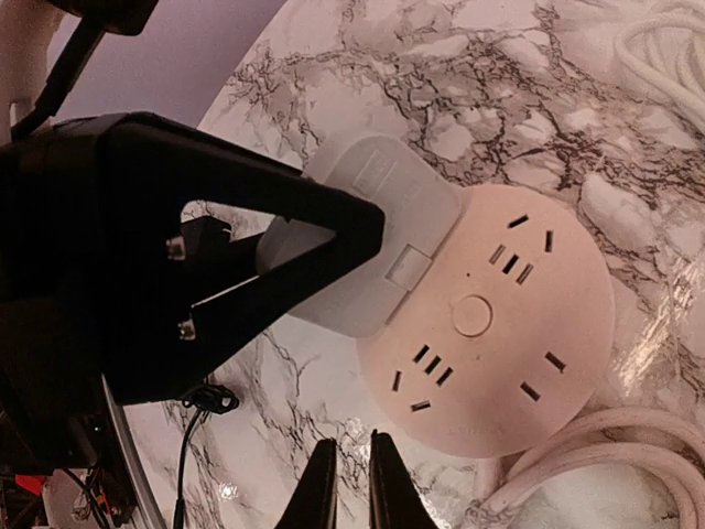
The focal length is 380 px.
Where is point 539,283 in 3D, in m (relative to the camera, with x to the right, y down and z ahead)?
(0.065, 0.007, 0.115)

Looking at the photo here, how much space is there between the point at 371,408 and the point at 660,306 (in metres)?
0.135

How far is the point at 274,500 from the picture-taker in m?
0.191

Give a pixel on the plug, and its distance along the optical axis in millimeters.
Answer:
(425, 208), 125 millimeters

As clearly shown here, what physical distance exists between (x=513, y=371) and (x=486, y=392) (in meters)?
0.012

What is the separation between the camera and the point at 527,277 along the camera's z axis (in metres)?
0.118

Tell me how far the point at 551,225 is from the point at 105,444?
0.442 m

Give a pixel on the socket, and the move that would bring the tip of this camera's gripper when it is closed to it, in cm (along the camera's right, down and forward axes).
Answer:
(496, 320), offset (5.1, -3.2, 2.7)

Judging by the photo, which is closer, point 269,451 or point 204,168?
point 204,168

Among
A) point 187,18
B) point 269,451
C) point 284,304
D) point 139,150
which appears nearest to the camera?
point 139,150

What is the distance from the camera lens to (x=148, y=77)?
37.7cm

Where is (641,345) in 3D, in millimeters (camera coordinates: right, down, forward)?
(112, 31, 110)

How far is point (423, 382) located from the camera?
13.1 centimetres

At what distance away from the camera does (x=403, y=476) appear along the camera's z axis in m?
0.072

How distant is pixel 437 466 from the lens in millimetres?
145

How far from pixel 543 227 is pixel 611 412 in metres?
0.076

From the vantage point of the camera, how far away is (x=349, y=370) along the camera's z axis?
0.186 metres

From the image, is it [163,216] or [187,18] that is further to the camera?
[187,18]

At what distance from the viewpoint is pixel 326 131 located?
0.244 metres
